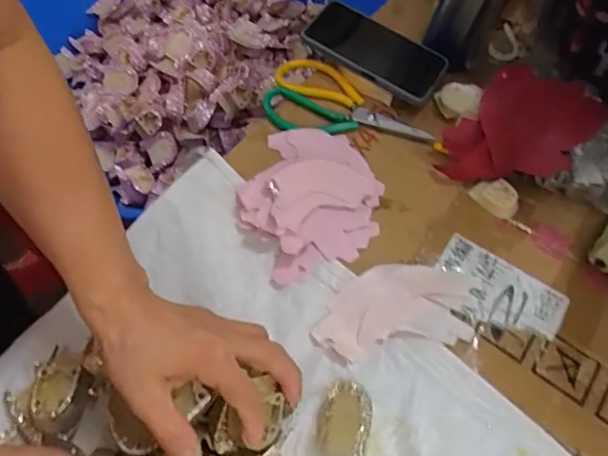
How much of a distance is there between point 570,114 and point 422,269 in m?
0.232

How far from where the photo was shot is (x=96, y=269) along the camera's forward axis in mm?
355

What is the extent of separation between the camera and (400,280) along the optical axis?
510mm

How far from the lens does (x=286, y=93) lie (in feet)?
1.953

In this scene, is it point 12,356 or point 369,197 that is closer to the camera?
point 12,356

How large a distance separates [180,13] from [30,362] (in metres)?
0.588

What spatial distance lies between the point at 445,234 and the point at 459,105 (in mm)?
157

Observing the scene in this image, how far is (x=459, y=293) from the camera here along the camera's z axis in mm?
510

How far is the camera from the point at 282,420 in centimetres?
41.0

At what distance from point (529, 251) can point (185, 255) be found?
1.113 ft

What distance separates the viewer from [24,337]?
472mm

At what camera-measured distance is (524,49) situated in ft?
2.095

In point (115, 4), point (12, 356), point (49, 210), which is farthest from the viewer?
point (115, 4)

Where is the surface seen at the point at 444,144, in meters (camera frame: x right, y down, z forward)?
(0.152, -0.091, 0.570)

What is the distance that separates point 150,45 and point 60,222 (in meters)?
0.488

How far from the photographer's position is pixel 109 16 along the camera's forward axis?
2.854ft

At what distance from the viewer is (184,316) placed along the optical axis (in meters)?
0.389

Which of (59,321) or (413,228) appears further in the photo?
(413,228)

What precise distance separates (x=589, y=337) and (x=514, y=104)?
0.237 metres

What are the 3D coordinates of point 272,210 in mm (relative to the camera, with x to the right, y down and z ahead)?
(-31, -18, 509)

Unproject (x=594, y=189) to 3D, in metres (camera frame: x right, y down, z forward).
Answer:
(0.299, -0.040, 0.550)

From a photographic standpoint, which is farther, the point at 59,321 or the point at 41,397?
the point at 59,321

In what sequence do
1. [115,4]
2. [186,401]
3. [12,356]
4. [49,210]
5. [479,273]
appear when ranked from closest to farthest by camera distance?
[49,210] → [186,401] → [12,356] → [479,273] → [115,4]
